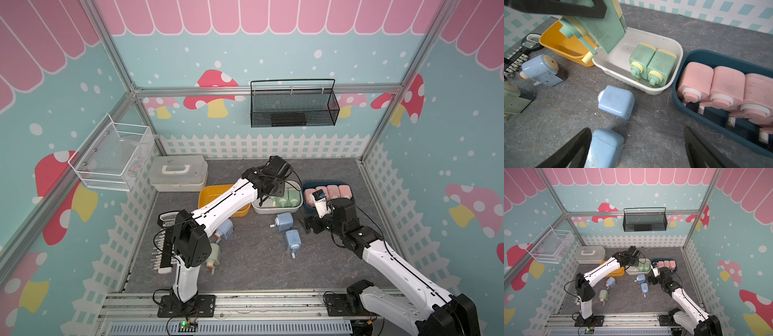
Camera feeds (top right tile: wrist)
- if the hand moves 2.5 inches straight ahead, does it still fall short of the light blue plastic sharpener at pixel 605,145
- No
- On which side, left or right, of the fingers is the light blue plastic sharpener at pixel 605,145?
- The lateral correction needed for the light blue plastic sharpener at pixel 605,145 is to the left.
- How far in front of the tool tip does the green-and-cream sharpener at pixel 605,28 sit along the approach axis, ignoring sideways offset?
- Projected onto the approach axis, the distance from the fingertips to the green-and-cream sharpener at pixel 605,28 comes to 10.0 centimetres.
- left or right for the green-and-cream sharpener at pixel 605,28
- With the gripper as reference, the green-and-cream sharpener at pixel 605,28 sits to the left.
